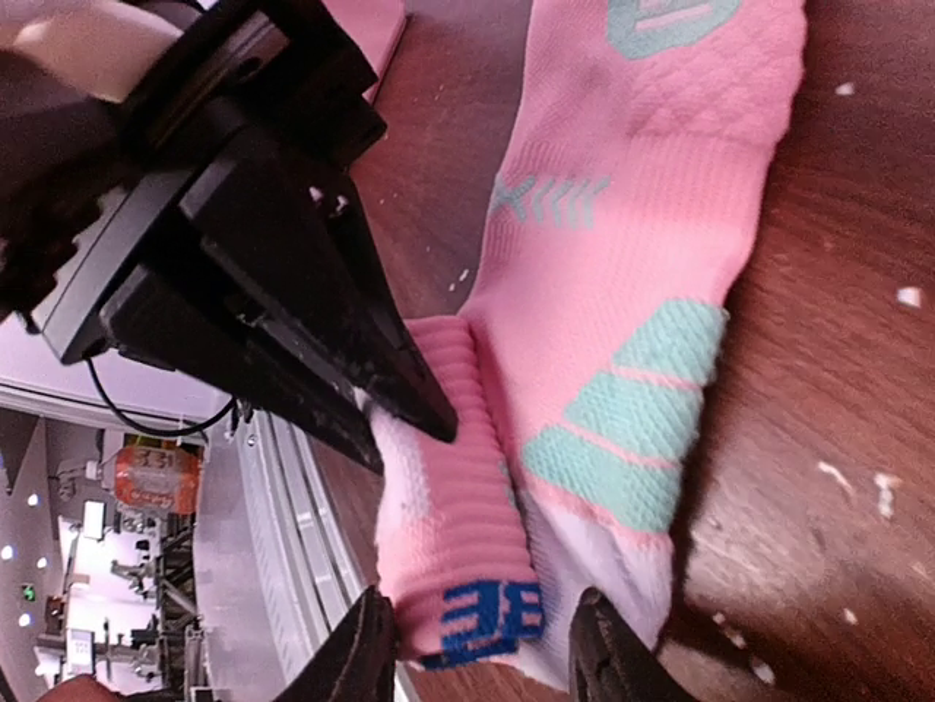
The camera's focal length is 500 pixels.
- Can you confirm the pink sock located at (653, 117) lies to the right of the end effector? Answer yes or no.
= Yes.
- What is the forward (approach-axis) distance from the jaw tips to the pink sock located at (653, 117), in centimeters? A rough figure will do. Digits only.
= 4
